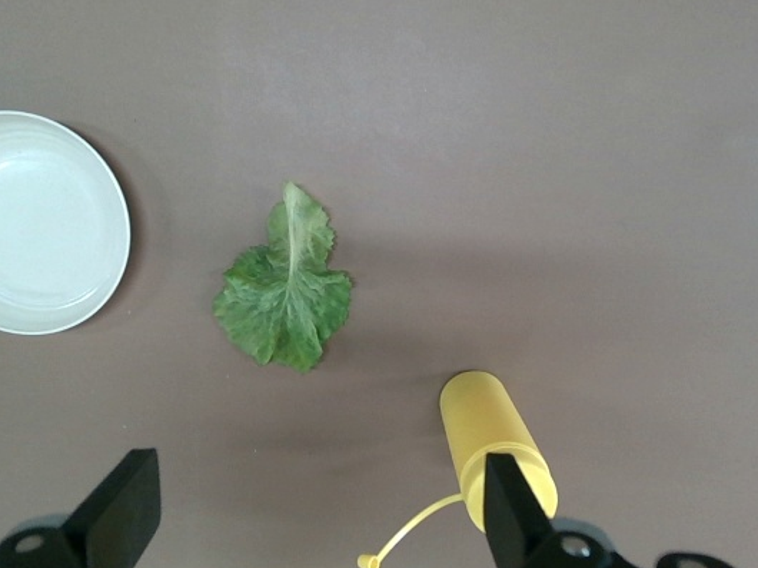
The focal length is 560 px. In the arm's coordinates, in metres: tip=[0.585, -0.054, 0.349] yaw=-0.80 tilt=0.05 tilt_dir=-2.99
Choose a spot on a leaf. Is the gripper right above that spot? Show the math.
Leaf: at (282, 302)
Spot straight below the gripper: (358, 271)
Offset right in the picture ≈ -0.069 m
Offset up in the picture ≈ -0.025 m
Picture right, in the arm's axes = (cos(yaw), sin(yaw)) = (cos(-0.80), sin(-0.80)) = (0.697, -0.717)
Picture up, in the arm's axes = (-sin(yaw), cos(yaw)) = (0.717, 0.697)
Move = offset right * picture right + offset up * picture up = -0.069 * (0.697, -0.717) + (-0.025) * (0.717, 0.697) = (-0.066, 0.032) m
Goal = tip + move = (0.585, -0.054) + (-0.066, 0.032) = (0.519, -0.022) m
Length of the move = sqrt((-0.066)^2 + 0.032^2) = 0.073 m
Lined up (within 0.02 m)? 0.073 >= 0.02, so no
